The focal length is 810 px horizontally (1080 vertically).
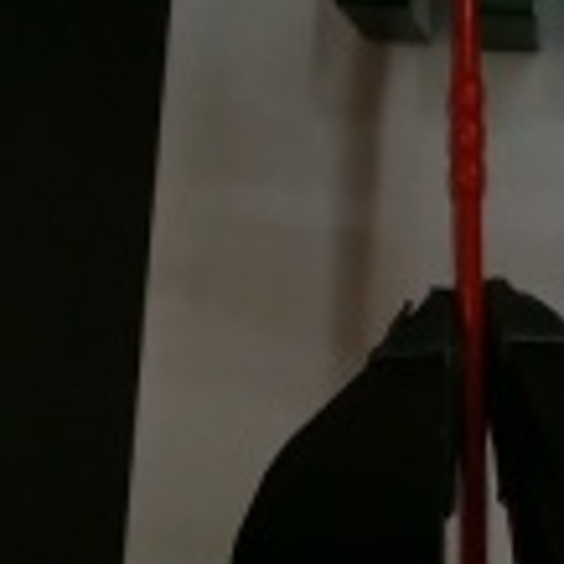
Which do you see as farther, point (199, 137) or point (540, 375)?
point (199, 137)

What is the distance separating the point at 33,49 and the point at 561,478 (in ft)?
0.778

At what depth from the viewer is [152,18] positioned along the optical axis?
26.3cm

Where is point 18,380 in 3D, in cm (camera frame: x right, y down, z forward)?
(-8.4, 2.3, 27.9)

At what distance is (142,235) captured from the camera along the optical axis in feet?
0.869

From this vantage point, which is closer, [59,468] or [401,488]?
[401,488]

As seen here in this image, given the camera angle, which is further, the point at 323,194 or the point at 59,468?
the point at 59,468

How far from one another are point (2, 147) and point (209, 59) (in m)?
0.076

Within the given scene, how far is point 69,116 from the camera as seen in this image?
0.273 metres

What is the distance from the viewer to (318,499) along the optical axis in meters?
0.081

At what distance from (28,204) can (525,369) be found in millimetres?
212

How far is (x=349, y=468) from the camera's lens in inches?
3.38

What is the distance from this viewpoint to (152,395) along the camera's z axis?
0.263 m

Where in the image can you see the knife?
[457,80]

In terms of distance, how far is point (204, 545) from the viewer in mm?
257

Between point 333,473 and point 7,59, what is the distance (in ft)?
0.750

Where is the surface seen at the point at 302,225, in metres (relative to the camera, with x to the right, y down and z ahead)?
(0.007, -0.013, 0.247)

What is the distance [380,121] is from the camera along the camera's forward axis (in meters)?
0.239
